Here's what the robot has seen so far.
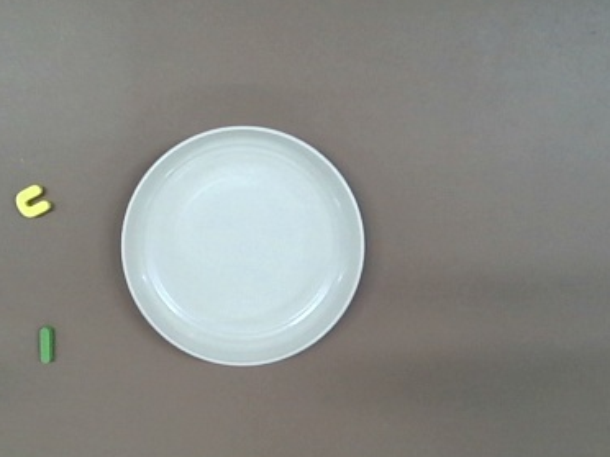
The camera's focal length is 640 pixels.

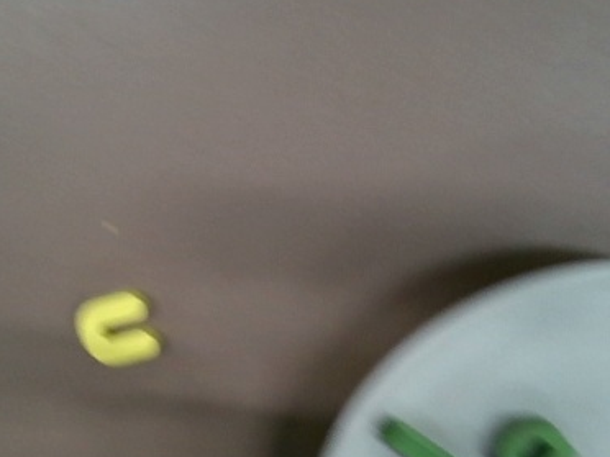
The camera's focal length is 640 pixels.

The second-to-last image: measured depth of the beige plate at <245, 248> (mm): 535
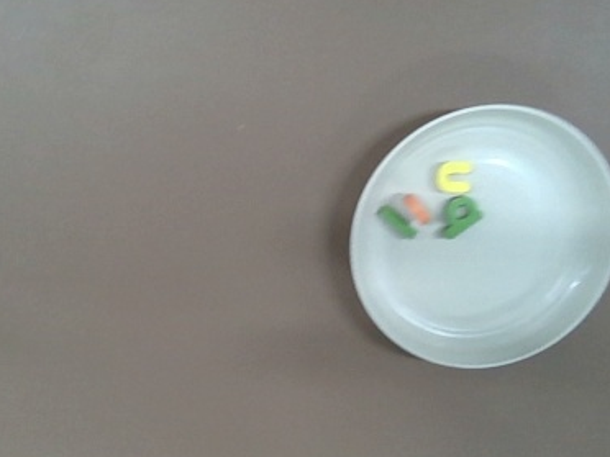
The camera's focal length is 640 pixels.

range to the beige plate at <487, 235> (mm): 497
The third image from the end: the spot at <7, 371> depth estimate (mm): 534
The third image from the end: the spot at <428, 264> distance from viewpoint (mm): 559
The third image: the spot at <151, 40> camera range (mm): 454
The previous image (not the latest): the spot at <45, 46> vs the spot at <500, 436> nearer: spot at <45, 46>
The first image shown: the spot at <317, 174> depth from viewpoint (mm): 522
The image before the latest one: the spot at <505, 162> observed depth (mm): 221
